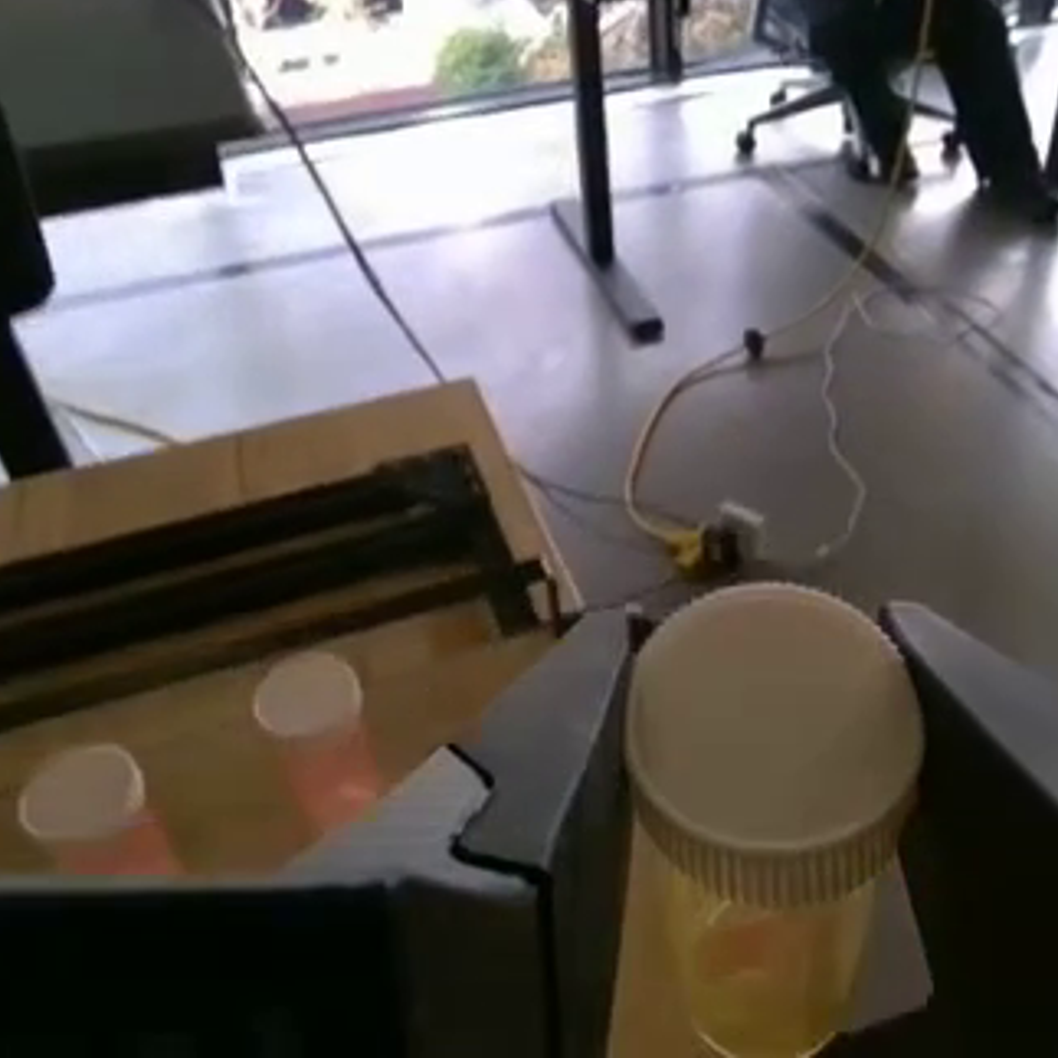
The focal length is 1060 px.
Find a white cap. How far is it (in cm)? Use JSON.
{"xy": [774, 718], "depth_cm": 9.0}
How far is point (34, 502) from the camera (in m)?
0.664
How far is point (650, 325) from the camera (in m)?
2.428
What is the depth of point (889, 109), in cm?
296.5
